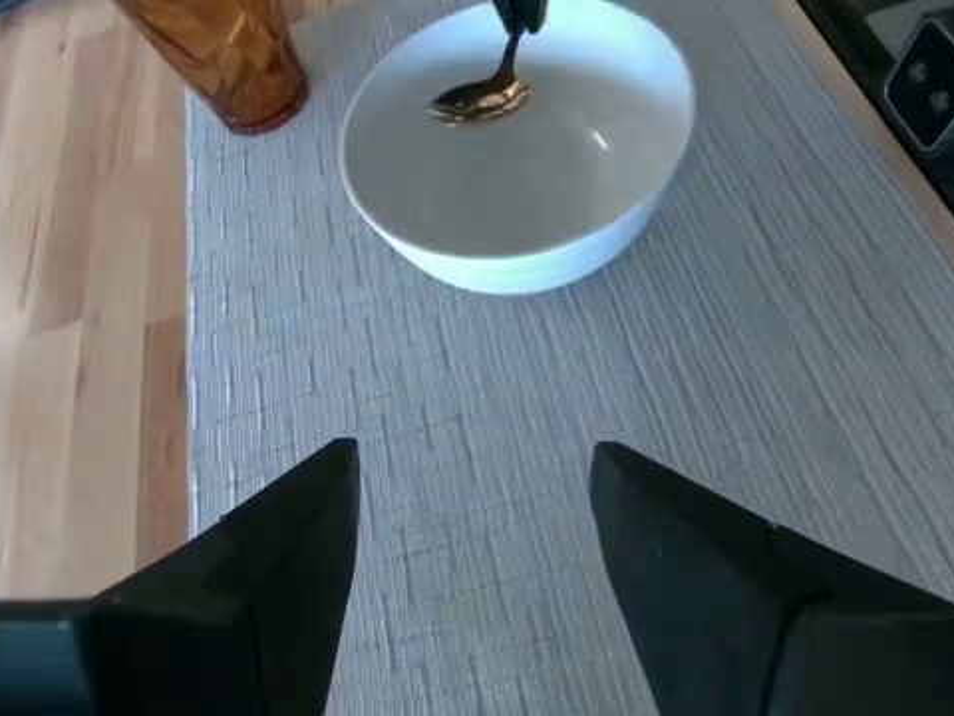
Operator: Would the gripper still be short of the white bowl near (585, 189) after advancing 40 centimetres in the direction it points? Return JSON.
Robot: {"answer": false}
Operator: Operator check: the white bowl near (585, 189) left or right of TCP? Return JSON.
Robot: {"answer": "right"}
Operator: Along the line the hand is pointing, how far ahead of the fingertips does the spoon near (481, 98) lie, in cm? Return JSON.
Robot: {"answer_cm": 25.9}
